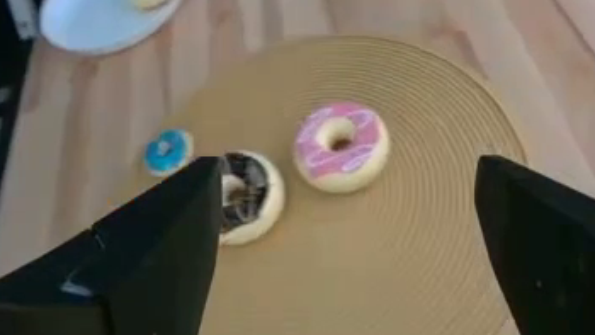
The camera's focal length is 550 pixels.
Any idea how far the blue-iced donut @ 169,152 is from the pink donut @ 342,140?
Around 165 millimetres.

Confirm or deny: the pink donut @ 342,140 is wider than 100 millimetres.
No.

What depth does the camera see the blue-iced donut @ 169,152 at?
Around 519 millimetres.

